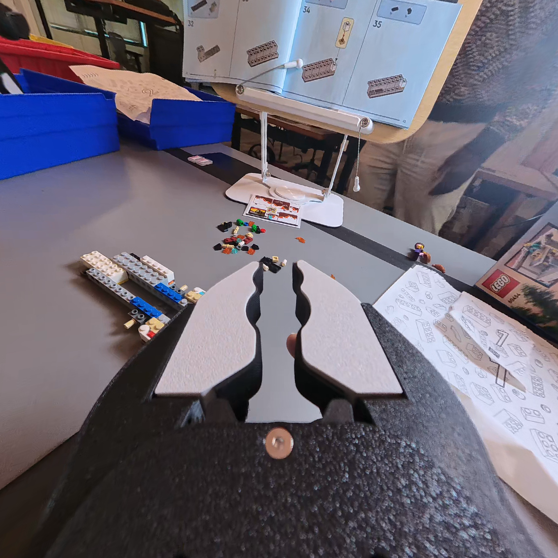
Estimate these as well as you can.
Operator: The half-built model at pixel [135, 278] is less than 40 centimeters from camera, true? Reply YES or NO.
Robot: YES
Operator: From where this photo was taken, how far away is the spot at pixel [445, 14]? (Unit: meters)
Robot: 0.275 meters
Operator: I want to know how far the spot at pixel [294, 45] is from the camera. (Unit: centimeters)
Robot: 32.1 centimeters
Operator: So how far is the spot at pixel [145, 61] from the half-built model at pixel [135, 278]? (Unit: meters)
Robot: 4.362 meters
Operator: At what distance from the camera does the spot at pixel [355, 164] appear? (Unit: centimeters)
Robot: 183.8 centimeters
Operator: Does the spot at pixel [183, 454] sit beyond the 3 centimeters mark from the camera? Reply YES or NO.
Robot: YES
